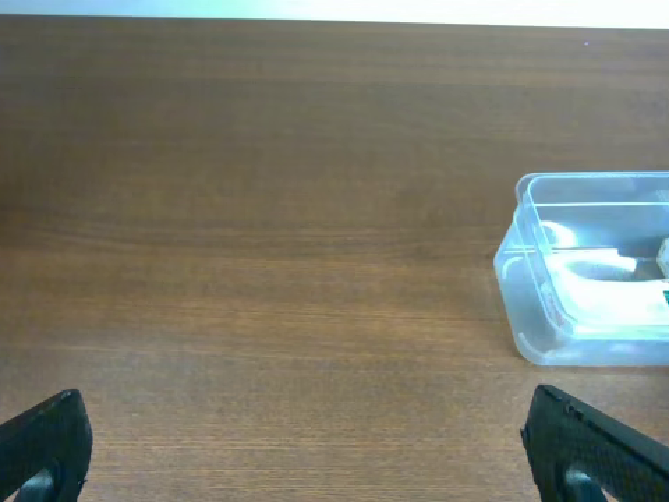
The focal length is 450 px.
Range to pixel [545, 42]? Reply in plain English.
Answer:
66.3 centimetres.
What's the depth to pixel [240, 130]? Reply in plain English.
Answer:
It's about 52.2 centimetres away.
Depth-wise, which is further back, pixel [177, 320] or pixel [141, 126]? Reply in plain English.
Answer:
That would be pixel [141, 126].
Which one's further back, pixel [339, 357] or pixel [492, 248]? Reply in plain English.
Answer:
Farther: pixel [492, 248]
